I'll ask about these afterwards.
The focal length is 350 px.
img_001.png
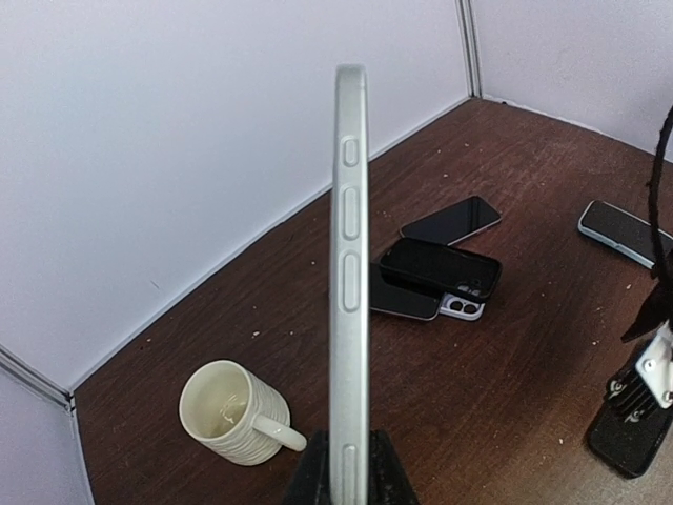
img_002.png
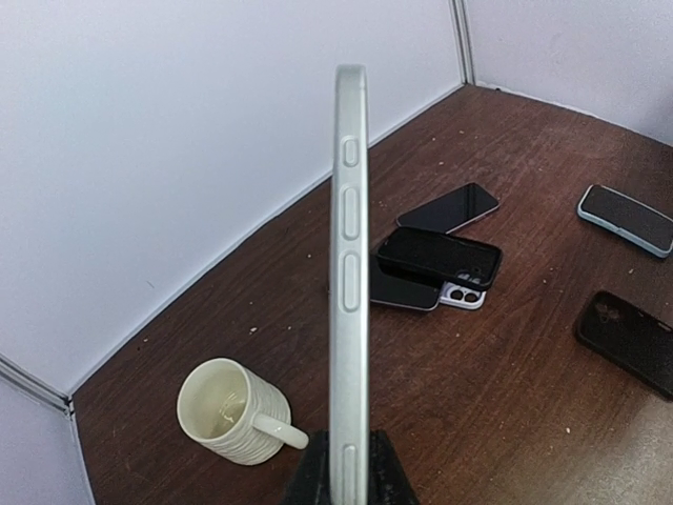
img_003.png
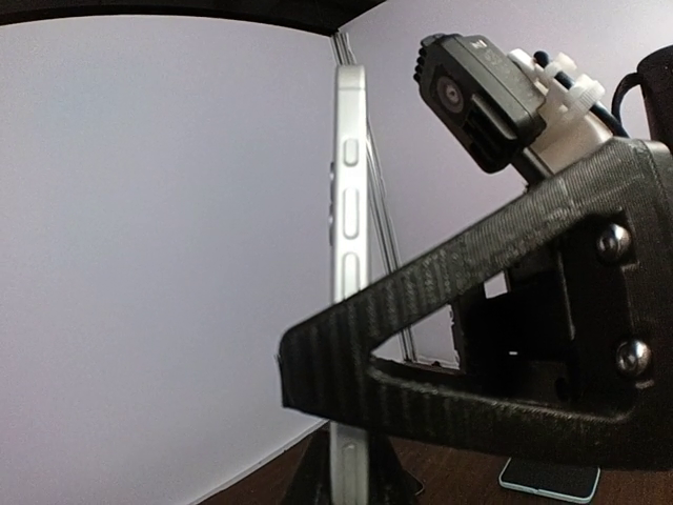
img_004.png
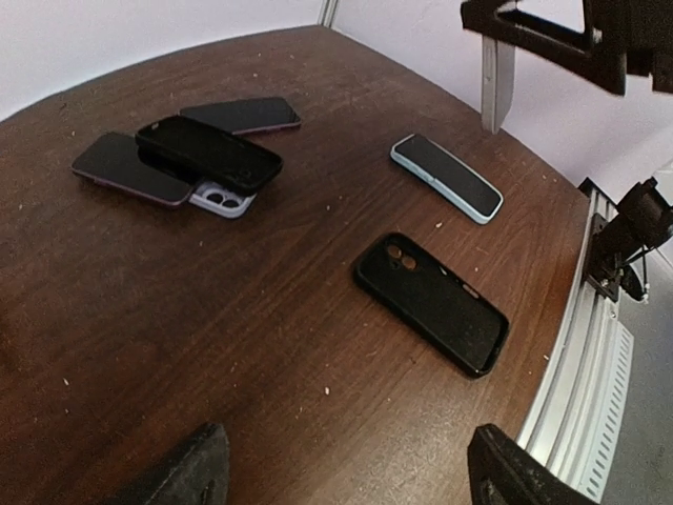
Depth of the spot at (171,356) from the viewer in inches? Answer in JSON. {"value_in": 9.0}
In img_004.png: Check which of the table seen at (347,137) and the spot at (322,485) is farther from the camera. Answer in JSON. {"value": "table seen at (347,137)"}
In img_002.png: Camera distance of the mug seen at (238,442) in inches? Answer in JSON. {"value_in": 11.6}
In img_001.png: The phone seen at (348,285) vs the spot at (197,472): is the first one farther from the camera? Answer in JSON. {"value": false}
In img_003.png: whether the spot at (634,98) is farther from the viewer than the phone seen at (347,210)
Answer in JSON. {"value": true}
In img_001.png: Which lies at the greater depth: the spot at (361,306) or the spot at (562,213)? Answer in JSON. {"value": "spot at (562,213)"}
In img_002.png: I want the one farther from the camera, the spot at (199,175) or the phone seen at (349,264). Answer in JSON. {"value": "spot at (199,175)"}
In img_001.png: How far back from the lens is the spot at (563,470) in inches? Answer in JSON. {"value_in": 10.0}
